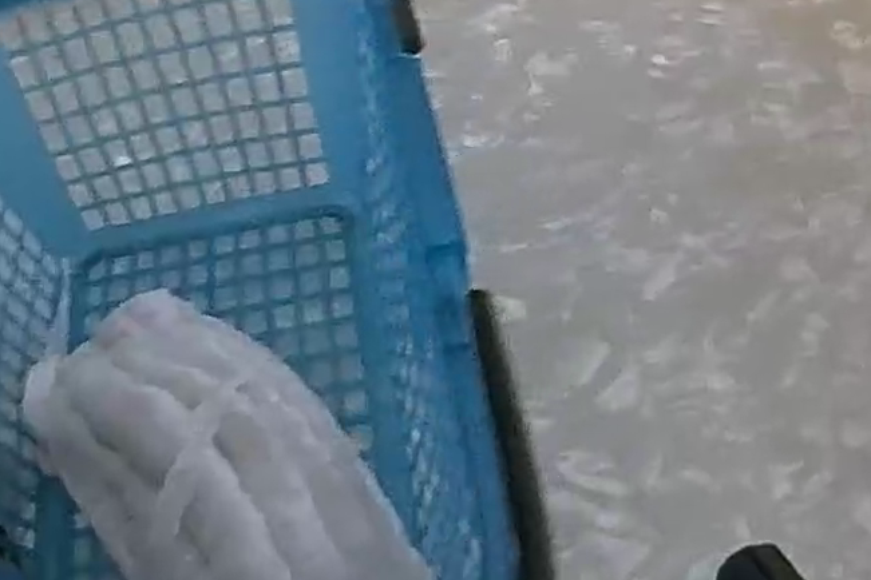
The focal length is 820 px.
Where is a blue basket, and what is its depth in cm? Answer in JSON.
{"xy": [206, 115], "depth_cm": 30.5}
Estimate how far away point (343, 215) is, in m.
0.338
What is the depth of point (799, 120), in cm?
34.8
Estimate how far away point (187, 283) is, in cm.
33.0
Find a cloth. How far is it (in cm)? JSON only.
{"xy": [266, 561], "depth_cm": 23.8}
